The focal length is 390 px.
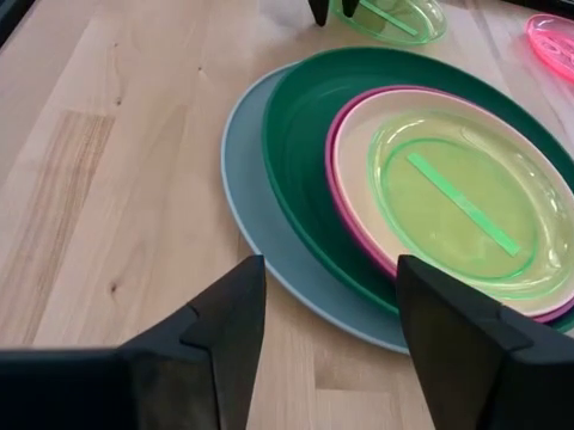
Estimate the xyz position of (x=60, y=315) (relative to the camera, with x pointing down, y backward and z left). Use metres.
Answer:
(0.051, -0.197, 0.115)

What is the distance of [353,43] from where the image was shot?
1.316ft

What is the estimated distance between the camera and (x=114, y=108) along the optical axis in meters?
0.284

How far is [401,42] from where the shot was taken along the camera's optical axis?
42.4 cm

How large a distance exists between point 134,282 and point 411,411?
16.7cm

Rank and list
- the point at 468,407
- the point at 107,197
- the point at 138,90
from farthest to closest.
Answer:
the point at 138,90, the point at 107,197, the point at 468,407

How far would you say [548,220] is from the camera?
0.881 ft

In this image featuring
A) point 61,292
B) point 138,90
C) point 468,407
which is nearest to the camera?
point 468,407

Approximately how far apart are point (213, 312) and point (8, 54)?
0.327m

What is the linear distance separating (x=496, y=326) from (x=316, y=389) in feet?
0.517

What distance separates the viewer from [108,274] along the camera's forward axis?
21.4 centimetres

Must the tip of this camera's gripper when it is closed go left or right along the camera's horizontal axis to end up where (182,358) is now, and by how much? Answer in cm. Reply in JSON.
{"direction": "left", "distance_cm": 2.7}

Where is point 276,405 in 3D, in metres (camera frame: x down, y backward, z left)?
(0.096, -0.195, 0.005)

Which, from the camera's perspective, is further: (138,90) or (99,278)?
(138,90)

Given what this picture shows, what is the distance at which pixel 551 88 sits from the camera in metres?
0.445

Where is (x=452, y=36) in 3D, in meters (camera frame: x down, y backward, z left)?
(-0.215, -0.461, -0.199)

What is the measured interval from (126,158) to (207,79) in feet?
0.346

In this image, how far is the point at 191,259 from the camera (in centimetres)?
23.0

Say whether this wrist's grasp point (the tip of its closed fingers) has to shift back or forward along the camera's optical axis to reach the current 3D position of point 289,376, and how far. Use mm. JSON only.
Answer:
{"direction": "forward", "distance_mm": 96}

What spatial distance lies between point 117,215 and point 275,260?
0.100 meters

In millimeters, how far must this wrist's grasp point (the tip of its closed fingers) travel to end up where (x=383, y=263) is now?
107

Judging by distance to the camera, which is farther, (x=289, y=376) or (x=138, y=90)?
(x=138, y=90)

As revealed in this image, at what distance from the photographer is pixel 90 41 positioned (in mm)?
320

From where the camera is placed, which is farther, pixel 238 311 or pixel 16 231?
pixel 16 231

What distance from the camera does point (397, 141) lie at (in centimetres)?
28.2

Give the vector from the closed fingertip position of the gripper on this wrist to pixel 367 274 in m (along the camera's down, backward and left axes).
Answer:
(0.014, -0.102, -0.032)

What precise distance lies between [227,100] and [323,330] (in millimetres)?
194
